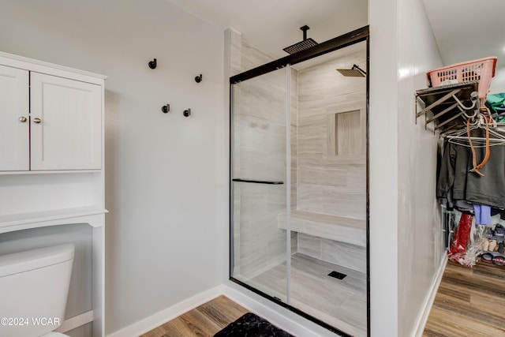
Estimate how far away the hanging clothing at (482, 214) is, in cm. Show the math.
Opposite edges: (482, 205), (482, 225)
Real size ≈ 18.7 cm
Size in pixels = 225 − 205 = 20 px
Focal length ≈ 250 px
Distance = focal length × real size / size in pixels = 250 × 18.7 / 20 = 233.8 cm
